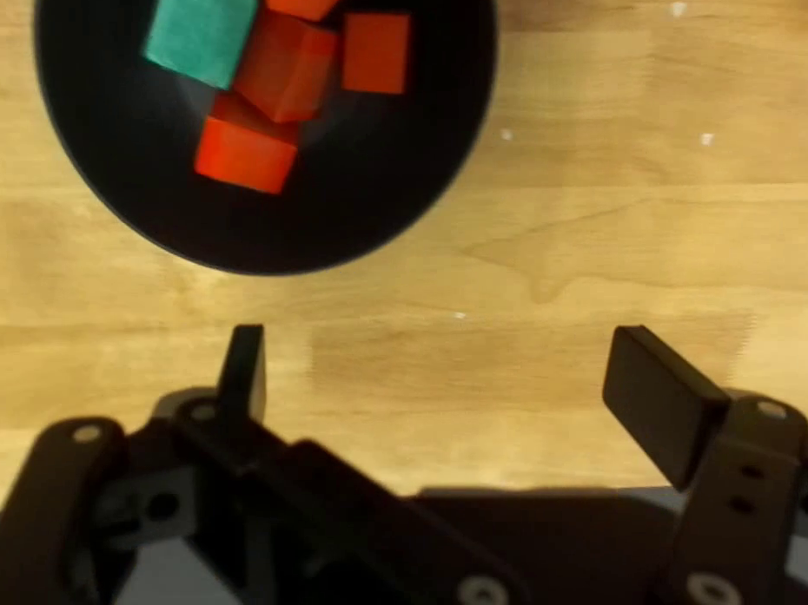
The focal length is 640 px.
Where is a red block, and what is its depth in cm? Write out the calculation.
Location: (246, 146)
Edge pixels: (203, 130), (294, 160)
Span in pixels = √((294 − 203)² + (160 − 130)²) = 96 px
True span ≈ 4.1 cm
Distance = focal length × true span / span in pixels = 640 × 4.1 / 96 = 27.3 cm
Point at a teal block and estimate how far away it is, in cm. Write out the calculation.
Location: (200, 29)
Edge pixels: (156, 12), (245, 44)
Span in pixels = √((245 − 156)² + (44 − 12)²) = 95 px
True span ≈ 3.7 cm
Distance = focal length × true span / span in pixels = 640 × 3.7 / 95 = 24.9 cm
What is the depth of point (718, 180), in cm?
33.9
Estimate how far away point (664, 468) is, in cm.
13.6
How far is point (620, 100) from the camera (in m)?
0.315
